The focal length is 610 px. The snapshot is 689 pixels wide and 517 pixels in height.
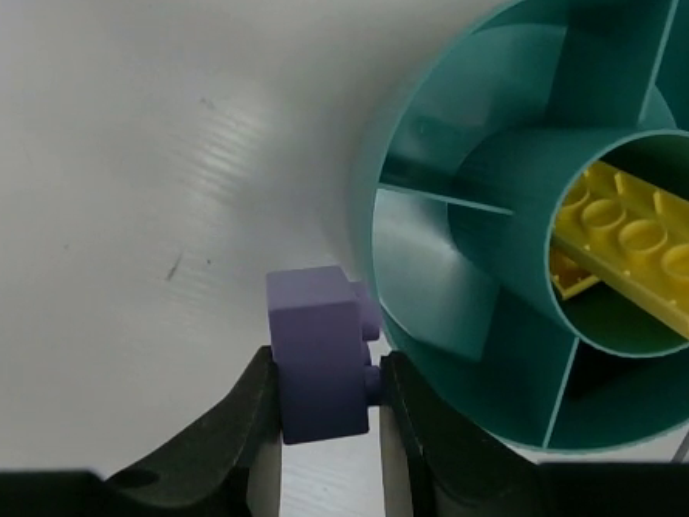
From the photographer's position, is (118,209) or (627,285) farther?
(118,209)

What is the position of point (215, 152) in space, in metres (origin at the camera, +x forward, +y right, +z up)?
(0.259, -0.054, 0.045)

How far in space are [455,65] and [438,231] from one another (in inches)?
2.56

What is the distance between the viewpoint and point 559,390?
0.635 ft

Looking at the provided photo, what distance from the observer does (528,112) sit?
0.246 meters

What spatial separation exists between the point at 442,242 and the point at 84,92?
0.521 feet

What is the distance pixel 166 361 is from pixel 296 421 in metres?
0.162

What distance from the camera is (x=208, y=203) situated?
263 mm

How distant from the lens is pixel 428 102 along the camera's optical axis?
238 mm

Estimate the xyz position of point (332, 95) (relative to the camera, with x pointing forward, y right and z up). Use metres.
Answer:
(0.259, -0.005, 0.069)

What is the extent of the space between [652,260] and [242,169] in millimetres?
164

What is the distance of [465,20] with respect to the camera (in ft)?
0.848

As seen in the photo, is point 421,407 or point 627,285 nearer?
point 421,407

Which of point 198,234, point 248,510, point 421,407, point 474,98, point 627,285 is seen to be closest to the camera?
point 248,510

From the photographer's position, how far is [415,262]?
252mm

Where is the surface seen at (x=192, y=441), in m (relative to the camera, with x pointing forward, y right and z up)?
(0.088, -0.022, -0.027)

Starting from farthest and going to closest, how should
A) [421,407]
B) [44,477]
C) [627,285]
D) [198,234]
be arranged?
[198,234] → [627,285] → [421,407] → [44,477]

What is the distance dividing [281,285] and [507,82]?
0.146 meters

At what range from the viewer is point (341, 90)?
0.849 feet

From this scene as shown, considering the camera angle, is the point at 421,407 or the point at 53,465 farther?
the point at 53,465

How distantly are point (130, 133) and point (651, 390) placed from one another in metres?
0.226

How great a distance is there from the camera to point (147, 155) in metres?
0.256

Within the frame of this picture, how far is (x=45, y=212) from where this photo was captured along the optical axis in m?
0.256
